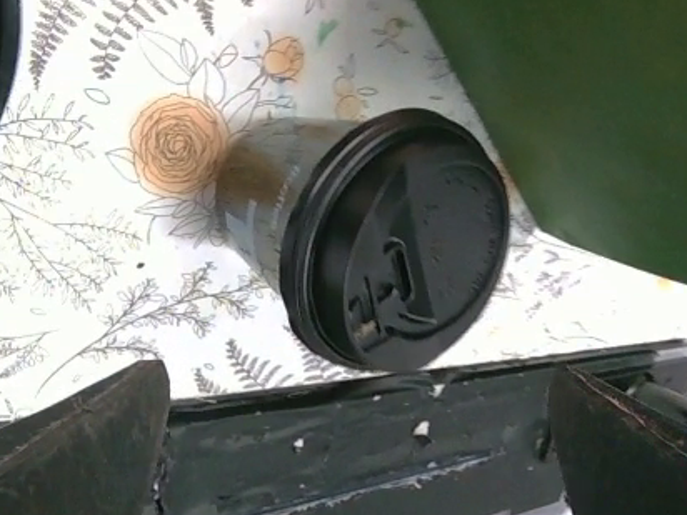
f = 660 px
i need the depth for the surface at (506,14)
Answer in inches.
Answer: Somewhere near 10.2 inches.
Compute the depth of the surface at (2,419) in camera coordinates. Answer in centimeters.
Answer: About 25.6 centimeters.
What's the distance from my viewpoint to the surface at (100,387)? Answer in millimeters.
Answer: I'd say 121 millimeters.
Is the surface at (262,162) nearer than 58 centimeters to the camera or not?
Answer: yes
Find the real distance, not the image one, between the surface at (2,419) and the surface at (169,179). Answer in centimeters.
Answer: They're about 11.5 centimeters apart.
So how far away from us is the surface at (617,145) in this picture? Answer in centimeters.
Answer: Around 27.1 centimeters.
